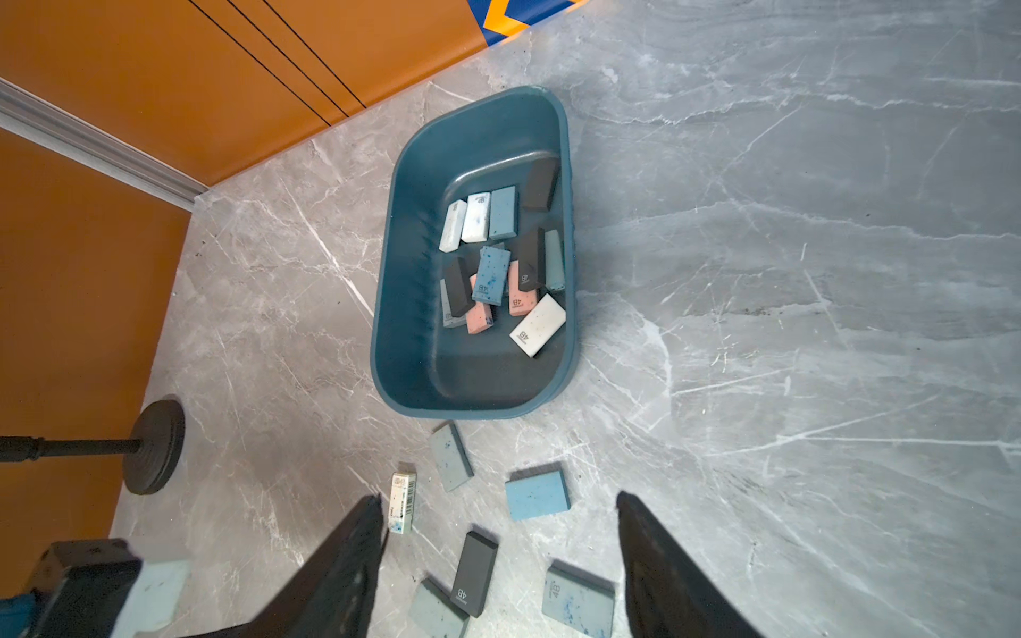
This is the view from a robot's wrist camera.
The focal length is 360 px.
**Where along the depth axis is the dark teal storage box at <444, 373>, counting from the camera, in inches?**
12.7 in

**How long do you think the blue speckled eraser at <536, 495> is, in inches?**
1.8 in

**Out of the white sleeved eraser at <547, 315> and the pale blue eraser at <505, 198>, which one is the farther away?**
The pale blue eraser

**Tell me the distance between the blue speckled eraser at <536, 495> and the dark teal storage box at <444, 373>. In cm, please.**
12.3 cm

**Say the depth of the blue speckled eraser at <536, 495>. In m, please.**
0.259 m

